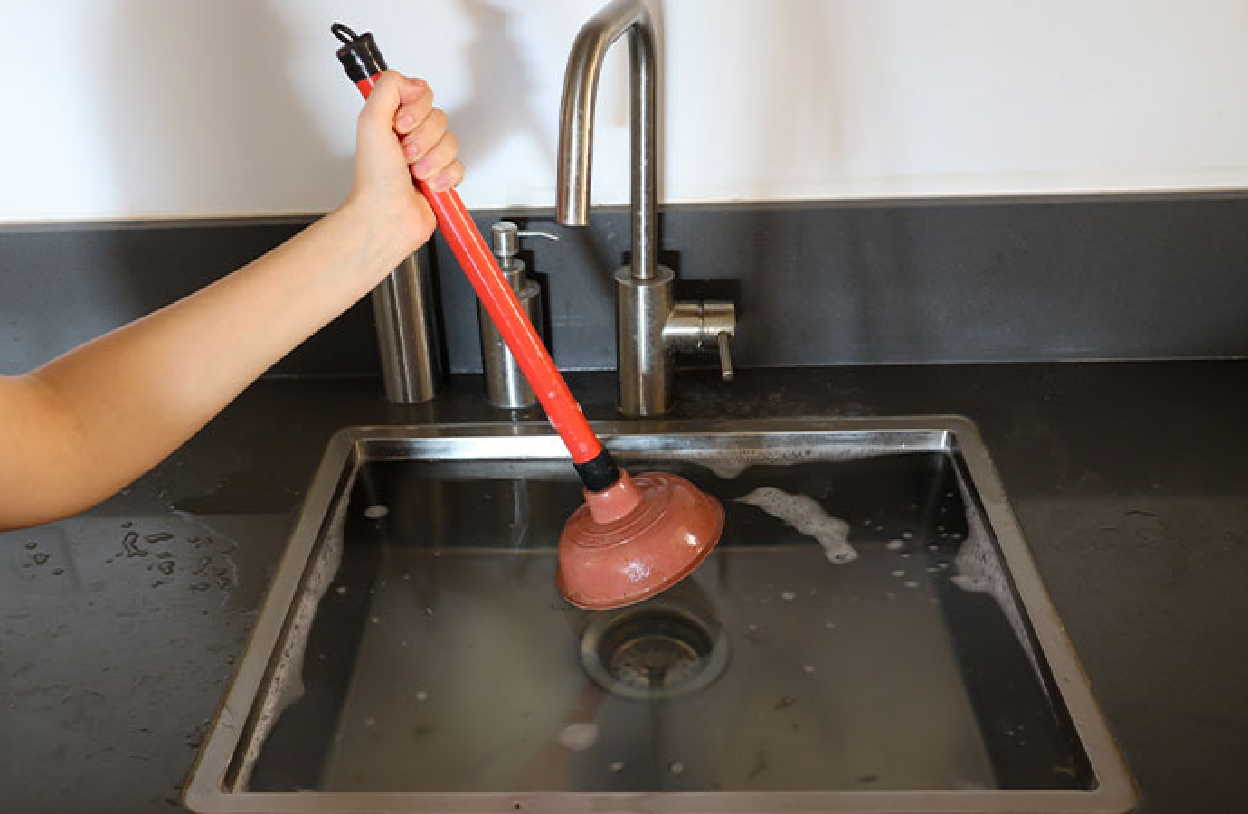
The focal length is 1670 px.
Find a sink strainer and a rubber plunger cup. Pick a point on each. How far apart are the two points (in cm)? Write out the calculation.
Sink strainer: at (653, 650), depth ≈ 126.4 cm
Rubber plunger cup: at (635, 539), depth ≈ 127.1 cm
Gap across the image ≈ 8.4 cm
Depth gap = 127.1 - 126.4 = 0.7 cm
Distance = sqrt(gap across the image^2 + depth gap^2) = sqrt(8.4^2 + 0.7^2) = 8.4 cm
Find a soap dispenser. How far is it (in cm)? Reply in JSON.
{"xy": [491, 339], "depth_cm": 140.8}
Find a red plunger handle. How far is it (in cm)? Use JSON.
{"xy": [512, 319], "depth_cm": 125.5}
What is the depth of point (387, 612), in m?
1.295
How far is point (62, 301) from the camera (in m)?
1.449
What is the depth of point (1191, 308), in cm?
145.1
